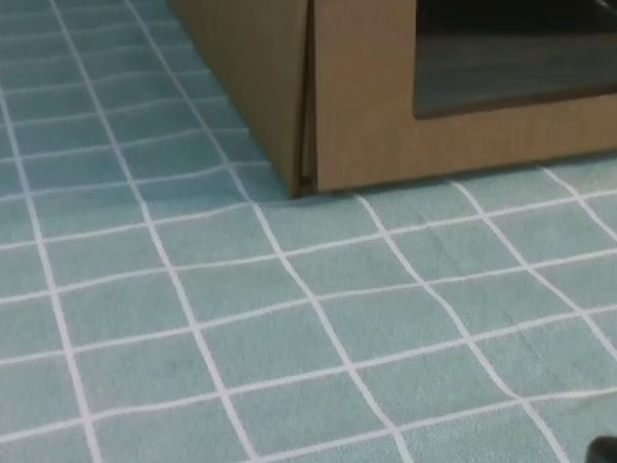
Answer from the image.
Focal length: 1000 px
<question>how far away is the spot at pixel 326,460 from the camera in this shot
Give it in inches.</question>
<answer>about 11.9 inches</answer>
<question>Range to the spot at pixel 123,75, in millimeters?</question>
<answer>about 525 millimeters</answer>
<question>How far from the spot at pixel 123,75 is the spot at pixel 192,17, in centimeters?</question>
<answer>about 5.6 centimeters</answer>
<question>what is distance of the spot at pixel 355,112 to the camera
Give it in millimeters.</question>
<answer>about 408 millimeters</answer>
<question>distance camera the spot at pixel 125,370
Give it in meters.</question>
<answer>about 0.332 meters</answer>
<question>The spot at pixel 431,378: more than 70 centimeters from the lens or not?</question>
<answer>no</answer>
